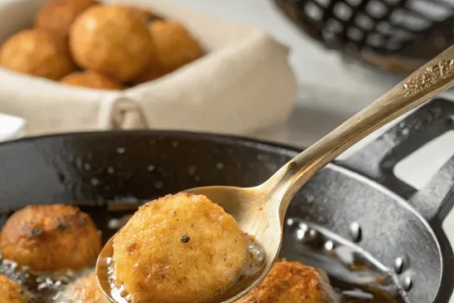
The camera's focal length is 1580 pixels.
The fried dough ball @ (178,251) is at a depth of 23.9 in.
